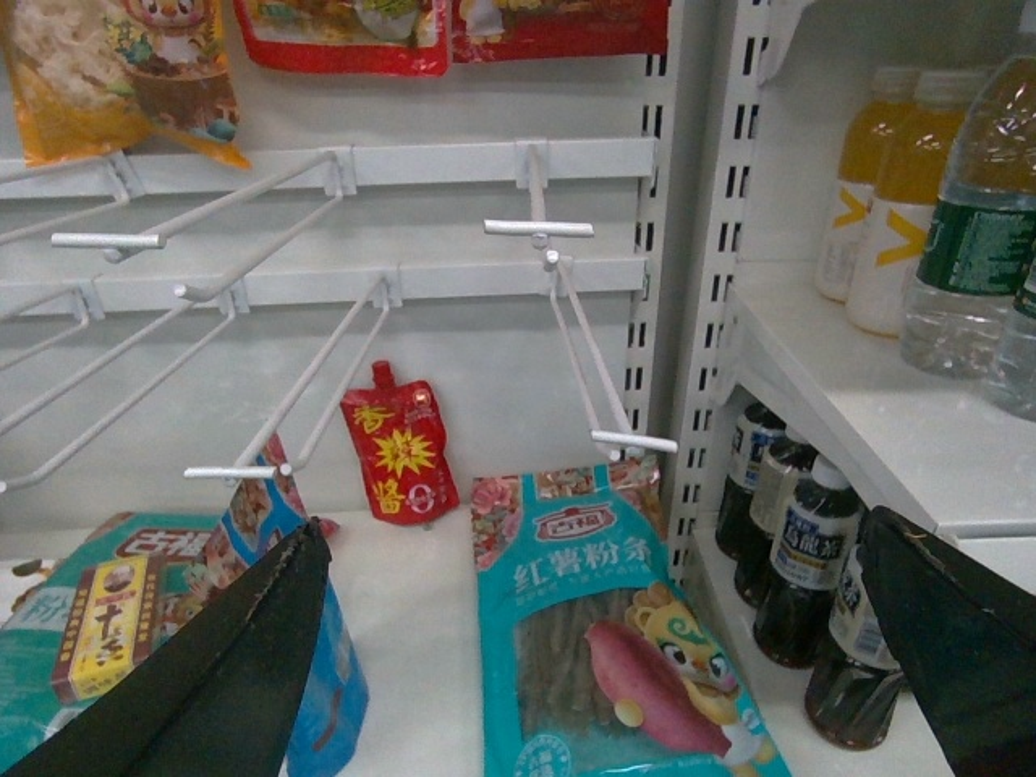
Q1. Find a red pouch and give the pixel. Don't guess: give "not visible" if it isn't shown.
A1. (x=392, y=462)

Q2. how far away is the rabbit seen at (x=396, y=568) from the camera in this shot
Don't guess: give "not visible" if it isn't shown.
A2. not visible

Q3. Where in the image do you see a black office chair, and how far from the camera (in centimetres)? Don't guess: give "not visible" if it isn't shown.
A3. not visible

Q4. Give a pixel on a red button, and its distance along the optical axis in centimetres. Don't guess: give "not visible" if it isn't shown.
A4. not visible

